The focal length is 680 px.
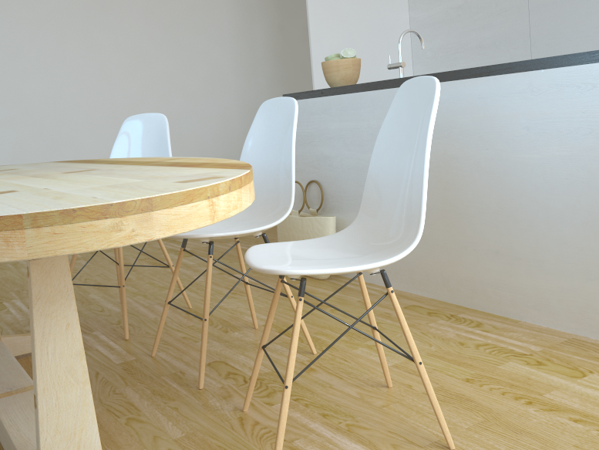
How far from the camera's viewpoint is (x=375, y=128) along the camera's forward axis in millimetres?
3108

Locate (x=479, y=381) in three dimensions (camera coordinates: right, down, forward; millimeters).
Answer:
(529, 460, 2088)

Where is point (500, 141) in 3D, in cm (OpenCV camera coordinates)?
(74, -31, 254)

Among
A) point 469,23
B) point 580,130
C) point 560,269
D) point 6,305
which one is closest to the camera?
point 580,130

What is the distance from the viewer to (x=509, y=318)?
2.65m

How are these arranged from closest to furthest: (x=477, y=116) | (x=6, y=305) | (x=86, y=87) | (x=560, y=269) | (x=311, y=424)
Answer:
1. (x=311, y=424)
2. (x=560, y=269)
3. (x=477, y=116)
4. (x=6, y=305)
5. (x=86, y=87)

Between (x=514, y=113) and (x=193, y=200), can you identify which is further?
(x=514, y=113)

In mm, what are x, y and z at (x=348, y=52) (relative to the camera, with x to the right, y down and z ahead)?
(247, -873, 3431)

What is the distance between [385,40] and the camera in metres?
5.20

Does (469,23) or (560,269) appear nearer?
(560,269)

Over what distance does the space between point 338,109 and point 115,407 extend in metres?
1.82

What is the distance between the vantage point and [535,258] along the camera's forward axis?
2507 mm

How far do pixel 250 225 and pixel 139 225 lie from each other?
143cm

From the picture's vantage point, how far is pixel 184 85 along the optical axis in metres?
5.75

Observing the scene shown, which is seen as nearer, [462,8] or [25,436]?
[25,436]

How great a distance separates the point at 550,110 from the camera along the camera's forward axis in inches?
92.5

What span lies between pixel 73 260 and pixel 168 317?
48 centimetres

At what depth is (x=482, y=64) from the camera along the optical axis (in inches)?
189

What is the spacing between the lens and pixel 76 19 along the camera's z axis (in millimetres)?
5191

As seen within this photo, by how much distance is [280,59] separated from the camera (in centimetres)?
626

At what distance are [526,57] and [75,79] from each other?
11.0ft

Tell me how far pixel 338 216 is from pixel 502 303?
103cm

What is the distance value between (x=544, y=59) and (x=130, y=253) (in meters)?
3.10
